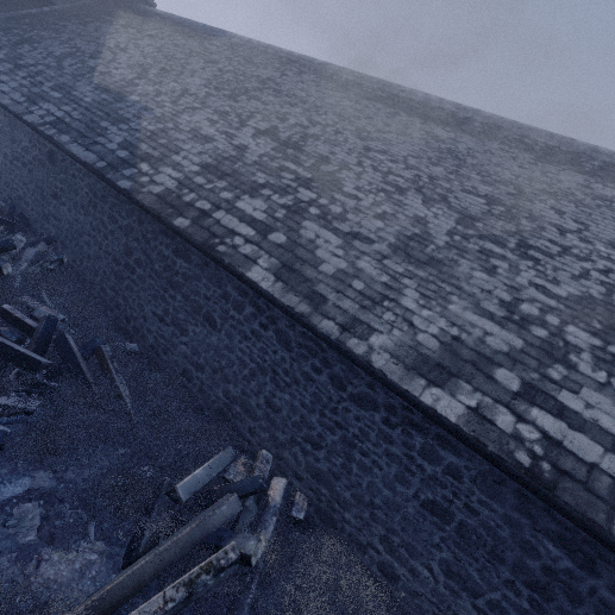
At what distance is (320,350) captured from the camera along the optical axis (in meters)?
6.06

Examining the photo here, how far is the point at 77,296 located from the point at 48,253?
6.84ft

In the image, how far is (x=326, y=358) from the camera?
237 inches

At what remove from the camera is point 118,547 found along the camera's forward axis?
465 cm

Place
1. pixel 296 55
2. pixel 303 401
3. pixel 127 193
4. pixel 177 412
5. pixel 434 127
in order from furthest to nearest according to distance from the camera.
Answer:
pixel 296 55 → pixel 434 127 → pixel 127 193 → pixel 177 412 → pixel 303 401

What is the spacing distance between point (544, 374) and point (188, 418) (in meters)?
5.50

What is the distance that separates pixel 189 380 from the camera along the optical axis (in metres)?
7.43

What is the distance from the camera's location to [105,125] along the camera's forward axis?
10.0 meters

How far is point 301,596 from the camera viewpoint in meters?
4.91

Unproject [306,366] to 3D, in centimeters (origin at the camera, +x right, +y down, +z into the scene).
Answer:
(-1, 92, 619)

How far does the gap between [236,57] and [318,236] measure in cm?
1070

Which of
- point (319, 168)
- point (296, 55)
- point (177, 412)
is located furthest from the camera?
point (296, 55)

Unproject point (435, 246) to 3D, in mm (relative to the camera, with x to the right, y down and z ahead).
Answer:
(2454, -1180, 7136)

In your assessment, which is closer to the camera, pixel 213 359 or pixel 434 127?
pixel 213 359

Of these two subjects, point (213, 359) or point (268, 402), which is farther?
point (213, 359)

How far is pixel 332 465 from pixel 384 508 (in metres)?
0.92

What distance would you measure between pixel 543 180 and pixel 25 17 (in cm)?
2233

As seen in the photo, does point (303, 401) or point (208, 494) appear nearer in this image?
point (208, 494)

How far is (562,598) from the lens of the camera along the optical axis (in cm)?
457

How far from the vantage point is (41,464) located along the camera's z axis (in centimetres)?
481

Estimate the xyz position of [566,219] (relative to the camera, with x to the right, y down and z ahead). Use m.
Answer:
(5.46, -1.87, 7.77)

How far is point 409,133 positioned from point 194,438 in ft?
30.1

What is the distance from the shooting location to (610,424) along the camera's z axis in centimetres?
491
